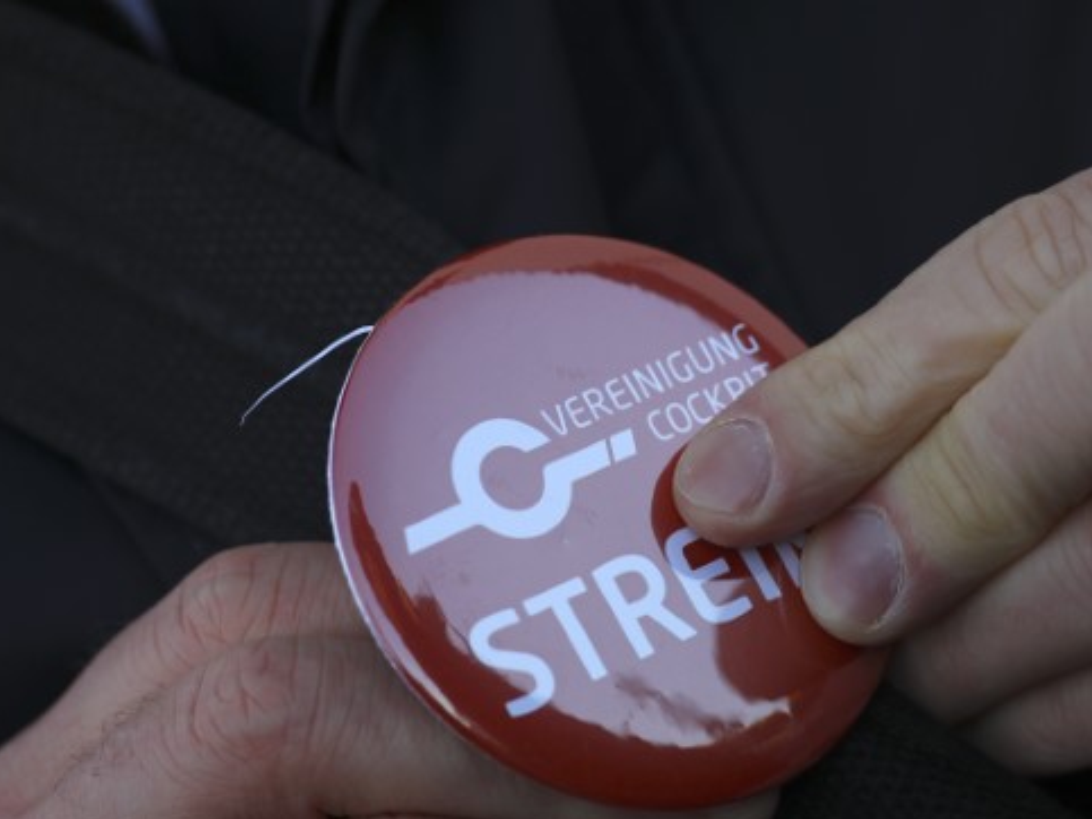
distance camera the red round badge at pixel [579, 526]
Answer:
In camera coordinates, the red round badge at pixel [579, 526] has a depth of 241 mm.
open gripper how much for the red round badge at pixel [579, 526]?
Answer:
A gripper closing on the red round badge at pixel [579, 526] needs an opening of about 58 mm.
